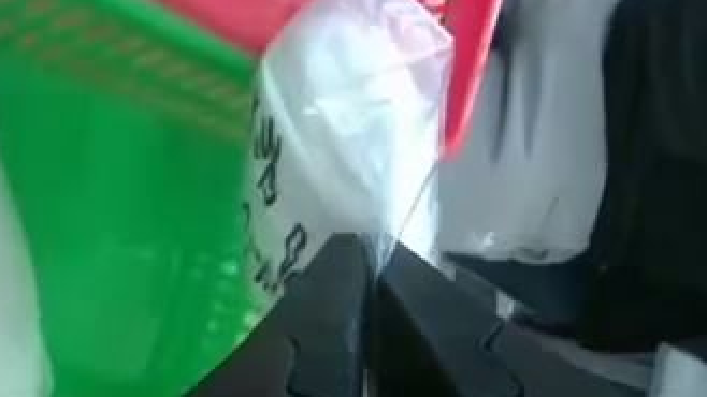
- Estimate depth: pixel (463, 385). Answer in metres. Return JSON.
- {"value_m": 0.064}
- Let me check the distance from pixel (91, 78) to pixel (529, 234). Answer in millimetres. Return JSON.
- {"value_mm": 640}
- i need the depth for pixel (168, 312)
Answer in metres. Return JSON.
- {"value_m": 0.213}
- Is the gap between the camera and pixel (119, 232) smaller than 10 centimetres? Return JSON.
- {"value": false}
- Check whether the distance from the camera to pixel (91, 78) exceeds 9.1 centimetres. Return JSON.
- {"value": true}
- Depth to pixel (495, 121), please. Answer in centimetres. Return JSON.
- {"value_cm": 70.8}
